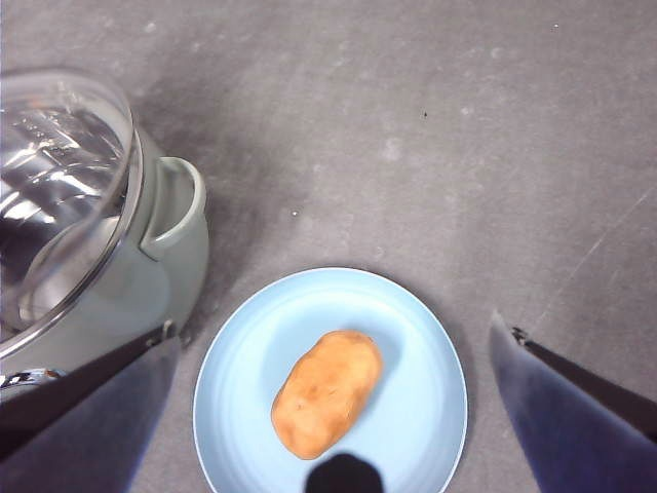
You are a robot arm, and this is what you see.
> Which half of the picture would contain the lid seen at (67,128), right or left, after a flip that keeps the top and bottom edges where they are?
A. left
B. right
B
> From the camera's view, to which side is the gripper displaced from the lid seen at (67,128), right or left?
A. left
B. right
B
